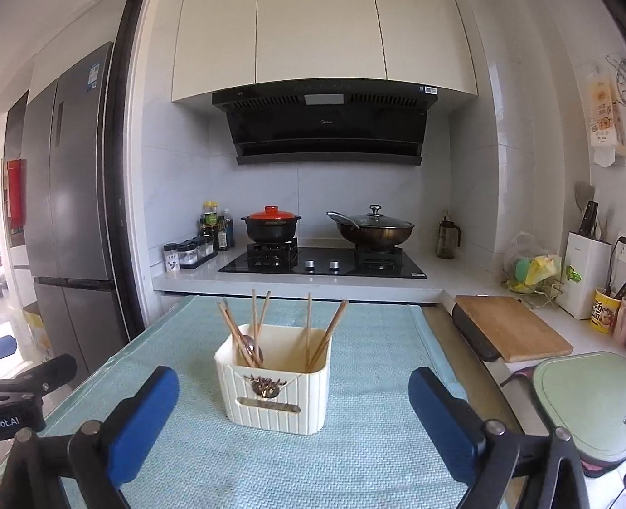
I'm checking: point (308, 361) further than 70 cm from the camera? No
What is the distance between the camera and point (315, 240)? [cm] 141.8 cm
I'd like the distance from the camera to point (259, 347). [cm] 45.7 cm
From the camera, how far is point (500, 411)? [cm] 36.3 cm
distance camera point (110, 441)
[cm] 5.3 cm
